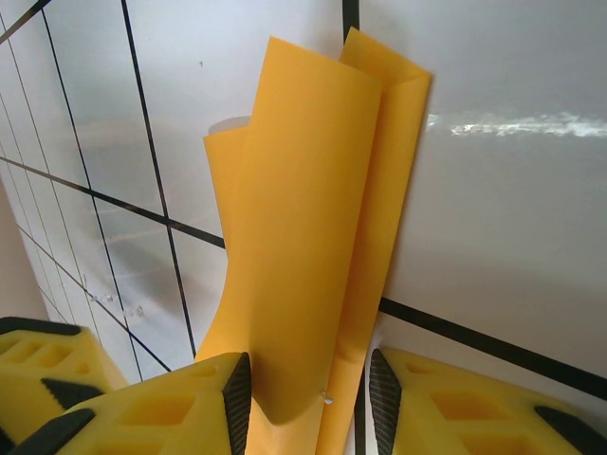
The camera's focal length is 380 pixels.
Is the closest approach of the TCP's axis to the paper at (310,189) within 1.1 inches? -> No
